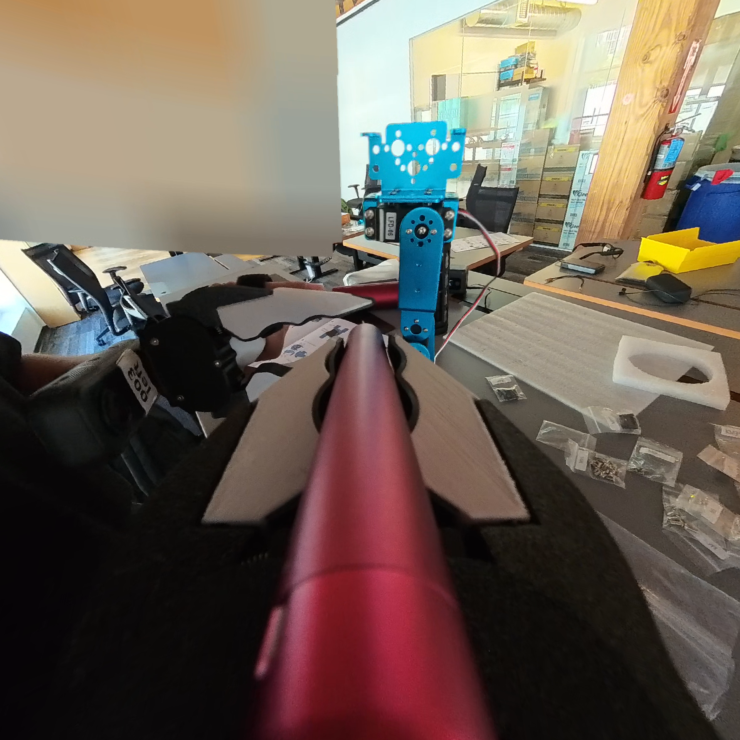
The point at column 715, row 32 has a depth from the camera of 2.31 m.
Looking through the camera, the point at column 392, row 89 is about 4.78 m away.
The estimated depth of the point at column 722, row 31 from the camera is 2.30 m.
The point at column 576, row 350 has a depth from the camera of 0.52 m.
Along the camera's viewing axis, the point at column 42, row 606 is 0.20 m out.
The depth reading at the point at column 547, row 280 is 1.37 m.
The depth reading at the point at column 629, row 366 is 0.45 m.
